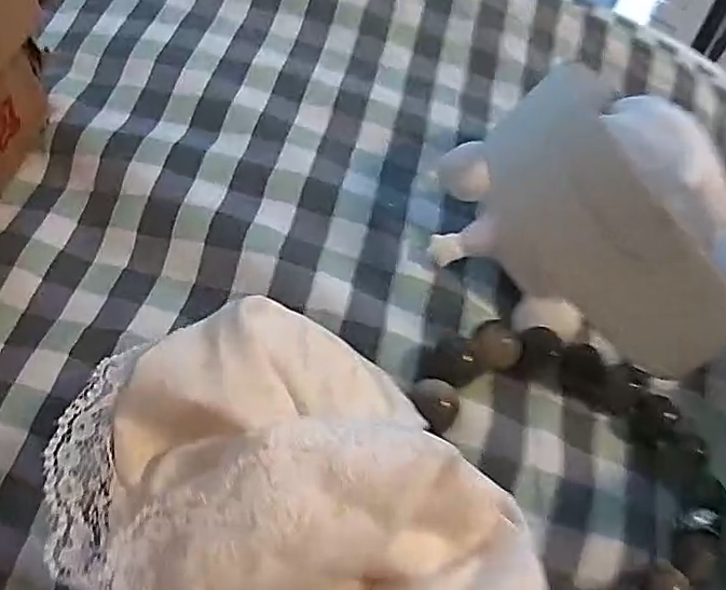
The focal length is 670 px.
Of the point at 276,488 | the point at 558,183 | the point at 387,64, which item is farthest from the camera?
the point at 387,64

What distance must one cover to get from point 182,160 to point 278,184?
2.6cm

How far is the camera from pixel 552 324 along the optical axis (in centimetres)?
14.3

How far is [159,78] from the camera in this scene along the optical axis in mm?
178

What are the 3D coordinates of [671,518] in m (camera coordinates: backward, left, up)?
(-0.131, -0.070, -0.046)

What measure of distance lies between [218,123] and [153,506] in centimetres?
11.6

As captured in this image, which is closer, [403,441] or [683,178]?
[403,441]

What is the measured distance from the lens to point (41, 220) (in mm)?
151

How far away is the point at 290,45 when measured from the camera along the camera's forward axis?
0.634ft

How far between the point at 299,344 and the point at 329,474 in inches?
0.78

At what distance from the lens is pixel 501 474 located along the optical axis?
5.15 inches

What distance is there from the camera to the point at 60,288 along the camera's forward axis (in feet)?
0.461

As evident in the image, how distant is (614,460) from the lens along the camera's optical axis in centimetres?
13.7

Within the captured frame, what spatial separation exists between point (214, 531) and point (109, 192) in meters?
0.103

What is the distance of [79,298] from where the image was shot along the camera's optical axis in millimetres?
140

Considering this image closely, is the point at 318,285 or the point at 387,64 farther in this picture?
the point at 387,64

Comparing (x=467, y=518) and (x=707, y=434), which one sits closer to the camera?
(x=467, y=518)

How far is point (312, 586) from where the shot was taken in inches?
3.48

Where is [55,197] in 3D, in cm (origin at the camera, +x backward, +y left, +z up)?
(-15.5, 7.7, 2.7)

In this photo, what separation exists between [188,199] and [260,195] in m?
0.018

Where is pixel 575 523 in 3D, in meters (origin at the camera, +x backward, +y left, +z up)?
(-0.127, -0.045, -0.046)

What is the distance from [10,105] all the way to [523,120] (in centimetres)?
12.2

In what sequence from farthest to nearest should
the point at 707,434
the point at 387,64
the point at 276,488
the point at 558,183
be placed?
the point at 387,64, the point at 707,434, the point at 558,183, the point at 276,488
